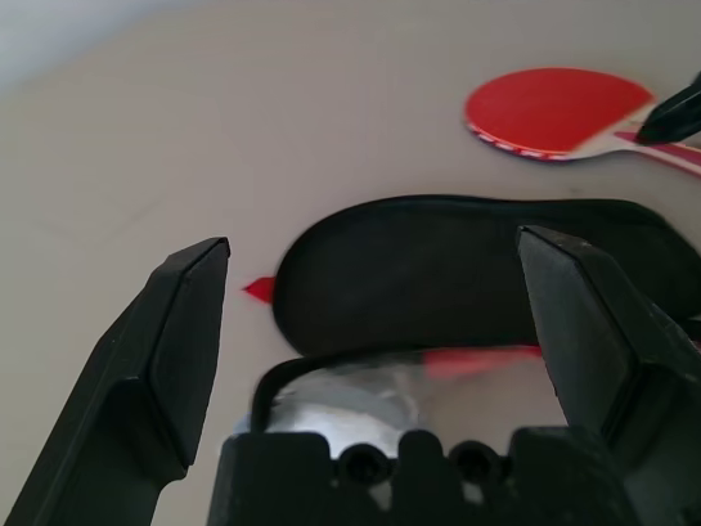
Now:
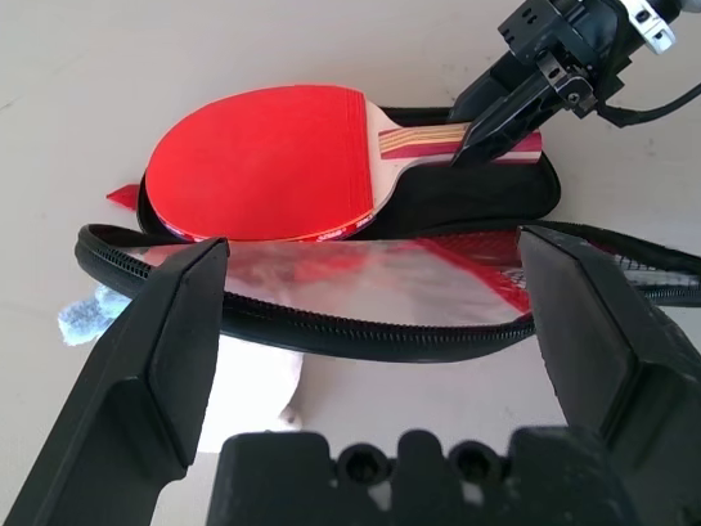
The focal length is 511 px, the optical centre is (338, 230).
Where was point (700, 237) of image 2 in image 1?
out of view
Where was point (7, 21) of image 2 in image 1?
[157, 139]
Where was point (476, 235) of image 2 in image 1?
hidden
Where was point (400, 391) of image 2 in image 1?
hidden
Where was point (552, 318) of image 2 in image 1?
on the gripper
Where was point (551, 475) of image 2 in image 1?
on the gripper
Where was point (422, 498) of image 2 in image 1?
on the gripper
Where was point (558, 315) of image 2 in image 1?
on the gripper
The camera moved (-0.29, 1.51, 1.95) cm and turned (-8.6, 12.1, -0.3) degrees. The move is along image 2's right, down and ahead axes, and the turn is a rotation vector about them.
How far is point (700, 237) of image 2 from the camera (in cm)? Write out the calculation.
Match in image 1: out of view, so can't triangulate
Depth ≈ 32.0 cm
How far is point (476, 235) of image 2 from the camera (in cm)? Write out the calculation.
Match in image 1: hidden, so can't triangulate
Depth ≈ 29.5 cm
